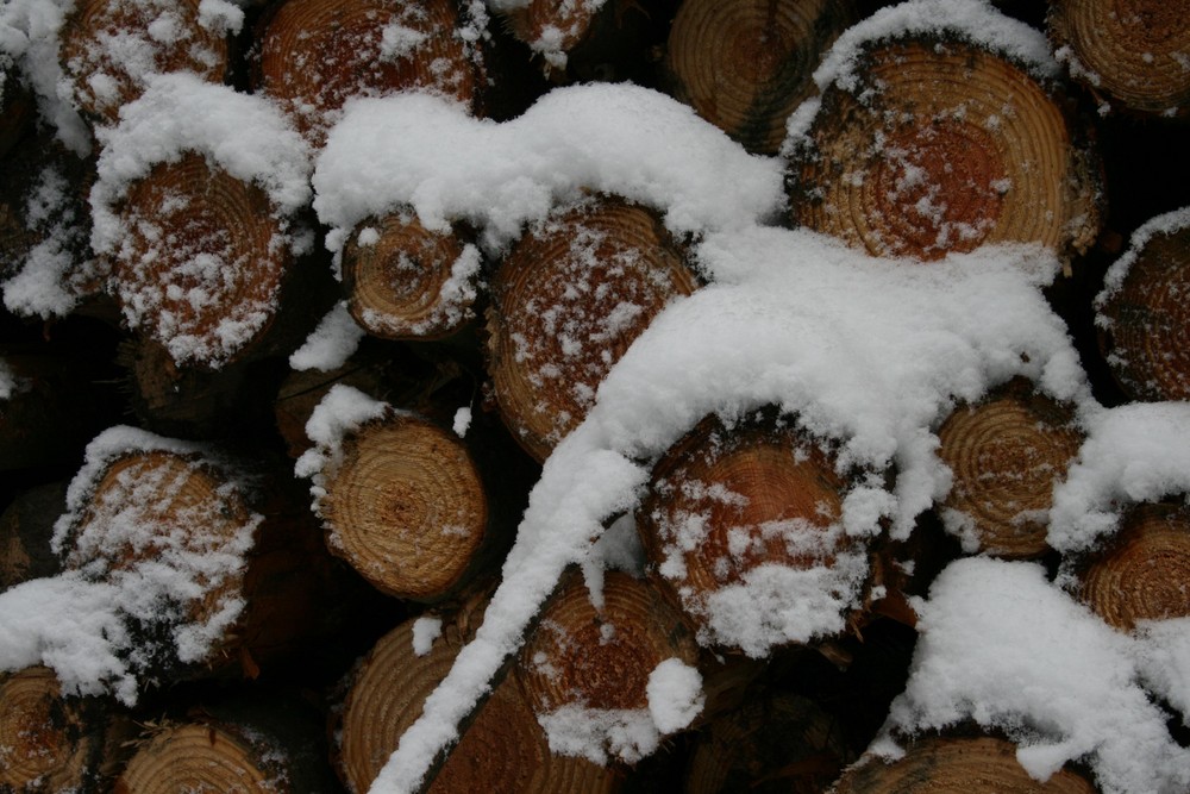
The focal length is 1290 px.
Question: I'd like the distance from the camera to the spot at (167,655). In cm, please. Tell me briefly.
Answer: Roughly 120.0cm from the viewpoint.

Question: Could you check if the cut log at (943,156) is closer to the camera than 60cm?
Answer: nope

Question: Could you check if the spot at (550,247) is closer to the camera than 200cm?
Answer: yep

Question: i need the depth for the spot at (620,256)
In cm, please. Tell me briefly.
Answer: It's roughly 107.0cm from the lens.

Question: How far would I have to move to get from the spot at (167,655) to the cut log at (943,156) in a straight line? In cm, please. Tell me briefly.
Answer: It's about 82.3cm.

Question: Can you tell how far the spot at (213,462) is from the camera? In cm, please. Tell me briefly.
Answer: 123.9cm.

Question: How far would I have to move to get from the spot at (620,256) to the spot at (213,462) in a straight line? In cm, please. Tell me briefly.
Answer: Roughly 46.0cm.

